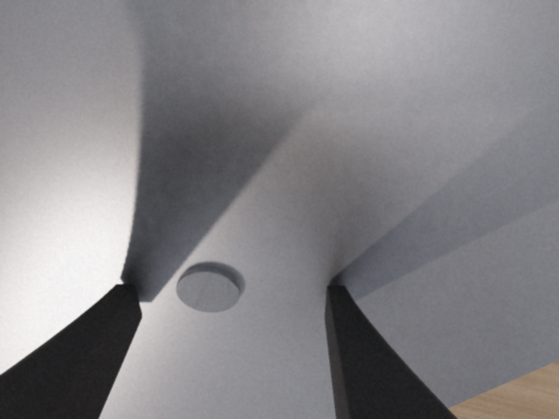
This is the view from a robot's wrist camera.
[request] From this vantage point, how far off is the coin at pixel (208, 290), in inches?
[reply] 4.1 inches
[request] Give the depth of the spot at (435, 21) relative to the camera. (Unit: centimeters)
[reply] 6.2 centimeters
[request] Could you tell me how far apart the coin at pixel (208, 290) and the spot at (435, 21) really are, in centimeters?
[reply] 8.6 centimeters
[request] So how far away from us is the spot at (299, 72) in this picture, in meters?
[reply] 0.068 meters
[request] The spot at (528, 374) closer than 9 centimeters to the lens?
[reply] No
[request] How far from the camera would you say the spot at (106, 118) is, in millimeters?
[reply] 74 millimeters
